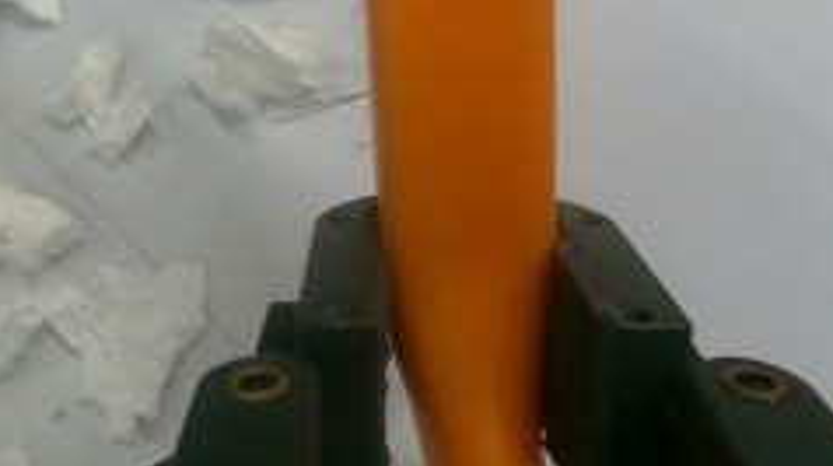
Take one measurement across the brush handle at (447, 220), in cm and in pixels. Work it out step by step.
Real size ~ 2.1 cm
Edges: (383, 223), (554, 217)
Apparent size = sqrt((554 - 383)**2 + (223 - 217)**2) = 171 px
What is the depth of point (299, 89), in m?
0.259
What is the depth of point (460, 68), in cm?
8.5
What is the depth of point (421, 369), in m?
0.094
